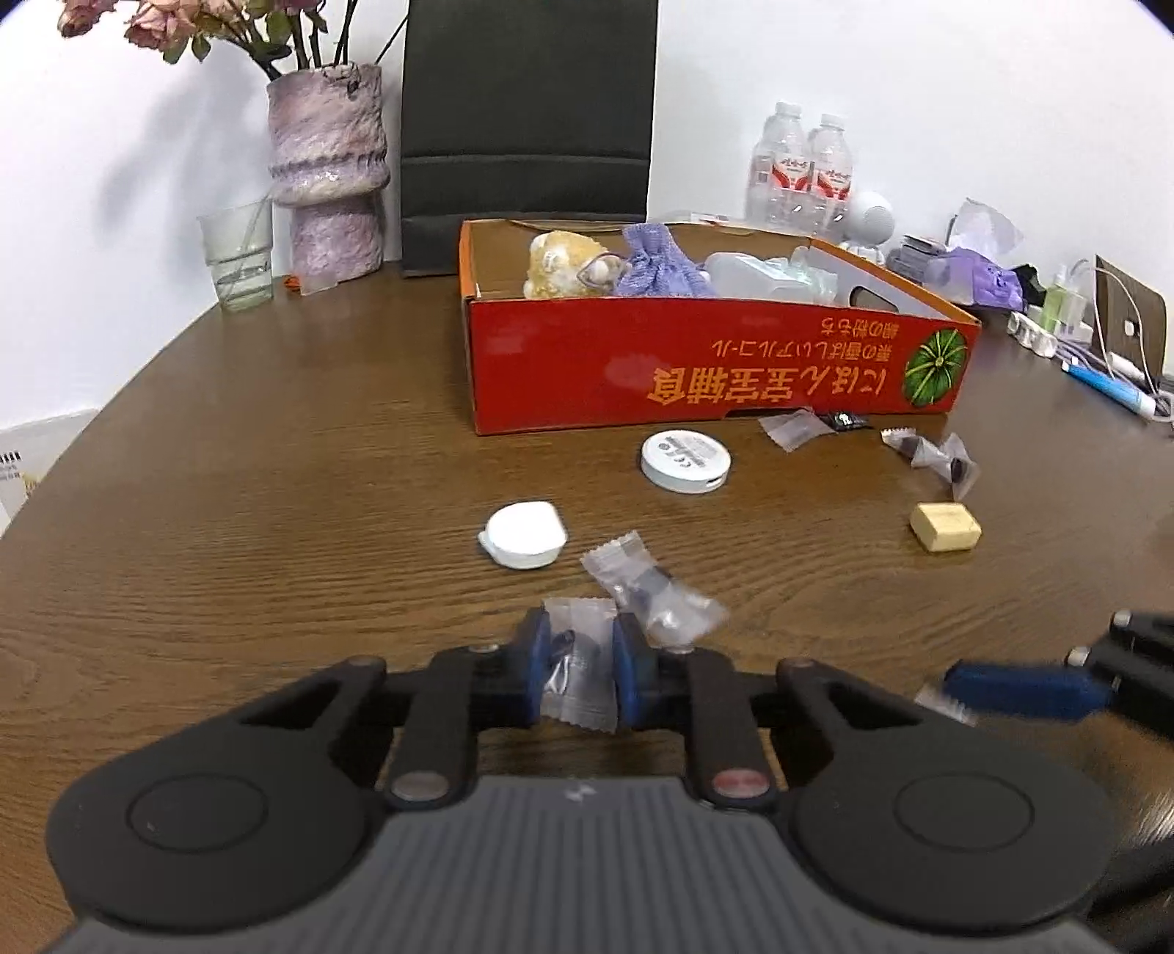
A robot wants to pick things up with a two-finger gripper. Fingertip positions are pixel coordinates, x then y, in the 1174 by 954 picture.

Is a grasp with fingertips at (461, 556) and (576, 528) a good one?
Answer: Yes

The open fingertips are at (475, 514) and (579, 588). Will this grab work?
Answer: No

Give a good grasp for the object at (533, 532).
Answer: [[447, 550], [599, 545]]

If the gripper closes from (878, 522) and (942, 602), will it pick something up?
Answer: No

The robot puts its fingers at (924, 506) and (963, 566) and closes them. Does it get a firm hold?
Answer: Yes

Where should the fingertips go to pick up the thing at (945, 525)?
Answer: [[888, 528], [988, 536]]

